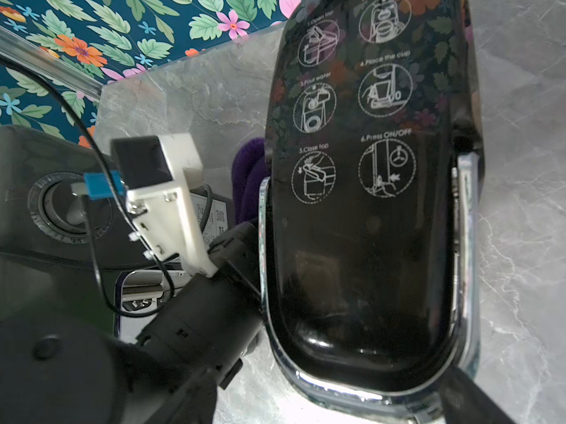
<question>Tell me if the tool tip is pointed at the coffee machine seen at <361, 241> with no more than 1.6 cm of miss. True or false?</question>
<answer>false</answer>
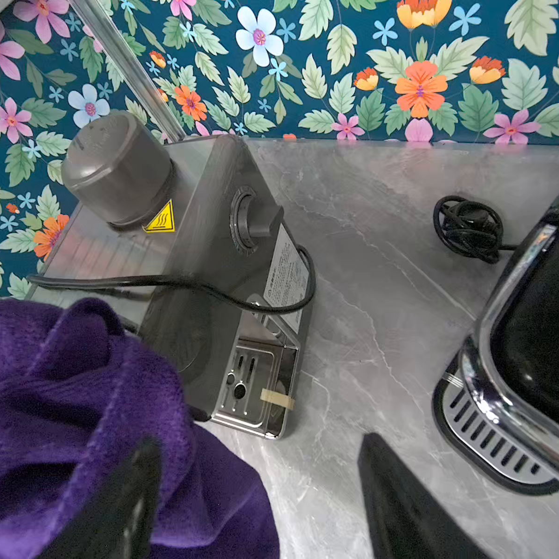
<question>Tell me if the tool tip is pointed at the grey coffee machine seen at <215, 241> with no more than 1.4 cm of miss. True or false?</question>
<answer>false</answer>
